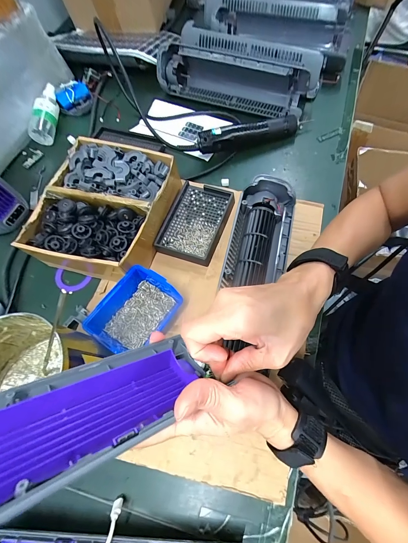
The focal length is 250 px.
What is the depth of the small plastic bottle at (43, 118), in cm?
51.2
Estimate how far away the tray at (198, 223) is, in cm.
42.2
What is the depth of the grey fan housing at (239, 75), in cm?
53.9
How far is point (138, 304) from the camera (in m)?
0.326
